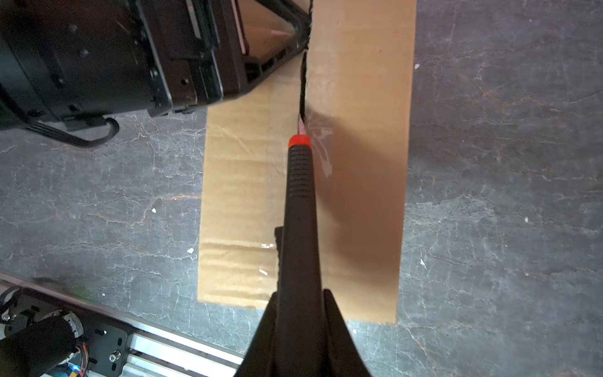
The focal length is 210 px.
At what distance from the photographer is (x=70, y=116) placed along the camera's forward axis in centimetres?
10.7

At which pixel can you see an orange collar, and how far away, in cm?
[299, 140], 10.8 cm

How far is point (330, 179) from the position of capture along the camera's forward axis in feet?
0.432

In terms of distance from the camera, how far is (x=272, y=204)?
5.26 inches

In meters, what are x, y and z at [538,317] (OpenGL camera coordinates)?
(0.305, -0.159, -0.267)

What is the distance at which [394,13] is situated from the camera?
0.131 m

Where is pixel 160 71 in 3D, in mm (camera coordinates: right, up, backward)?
(-64, 48, -98)

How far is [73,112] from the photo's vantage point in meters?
0.106

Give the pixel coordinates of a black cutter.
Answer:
[299, 189]

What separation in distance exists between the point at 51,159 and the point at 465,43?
0.631 meters

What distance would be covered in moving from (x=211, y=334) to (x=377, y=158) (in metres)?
0.330

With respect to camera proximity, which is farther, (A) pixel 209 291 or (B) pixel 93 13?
(A) pixel 209 291

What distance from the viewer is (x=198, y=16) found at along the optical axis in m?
0.100

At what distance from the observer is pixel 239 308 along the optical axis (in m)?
0.303

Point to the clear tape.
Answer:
(321, 153)

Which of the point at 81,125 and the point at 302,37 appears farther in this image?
the point at 302,37

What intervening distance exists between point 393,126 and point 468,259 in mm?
253

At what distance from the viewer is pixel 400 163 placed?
130mm

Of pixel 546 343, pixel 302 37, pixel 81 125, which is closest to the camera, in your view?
pixel 81 125

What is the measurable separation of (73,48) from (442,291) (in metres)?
0.393
